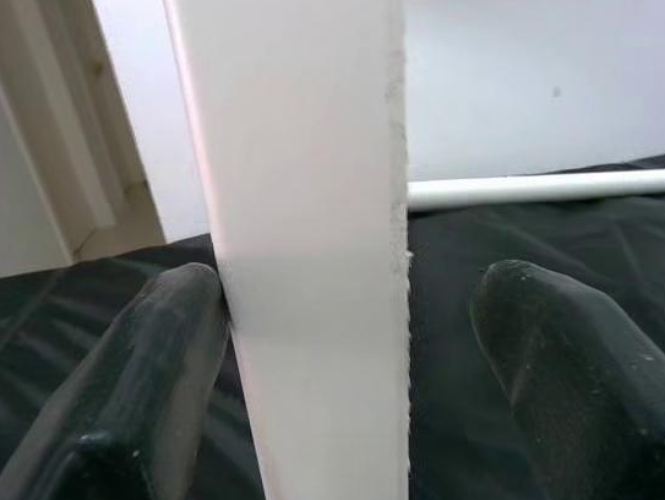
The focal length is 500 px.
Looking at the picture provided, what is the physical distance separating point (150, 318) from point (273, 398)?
0.127 feet

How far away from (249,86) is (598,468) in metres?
0.072

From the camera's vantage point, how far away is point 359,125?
7.7 centimetres

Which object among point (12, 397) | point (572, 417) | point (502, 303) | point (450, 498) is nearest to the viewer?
point (572, 417)

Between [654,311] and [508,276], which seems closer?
[508,276]

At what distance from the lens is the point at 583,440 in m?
0.065

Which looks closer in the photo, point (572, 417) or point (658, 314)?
point (572, 417)

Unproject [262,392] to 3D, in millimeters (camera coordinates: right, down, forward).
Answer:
(-14, 29, 99)

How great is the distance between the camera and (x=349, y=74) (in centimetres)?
7.4

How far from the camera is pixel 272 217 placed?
8.3 cm

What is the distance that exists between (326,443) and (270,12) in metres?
0.083

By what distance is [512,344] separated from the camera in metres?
0.085

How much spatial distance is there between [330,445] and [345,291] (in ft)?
0.127

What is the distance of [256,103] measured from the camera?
0.076m

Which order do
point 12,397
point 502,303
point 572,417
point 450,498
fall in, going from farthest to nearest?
point 12,397 > point 450,498 > point 502,303 > point 572,417

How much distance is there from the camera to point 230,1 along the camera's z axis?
0.234 ft

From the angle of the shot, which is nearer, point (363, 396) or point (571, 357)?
point (571, 357)

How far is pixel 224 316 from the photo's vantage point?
3.52 inches

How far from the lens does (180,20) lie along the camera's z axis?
73 millimetres

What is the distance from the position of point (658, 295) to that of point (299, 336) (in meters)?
0.421

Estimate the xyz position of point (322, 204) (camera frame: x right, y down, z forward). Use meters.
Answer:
(-0.002, -0.008, 0.081)

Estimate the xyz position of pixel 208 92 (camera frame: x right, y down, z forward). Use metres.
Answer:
(-0.019, -0.024, 0.076)

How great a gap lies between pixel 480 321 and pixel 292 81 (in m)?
0.056
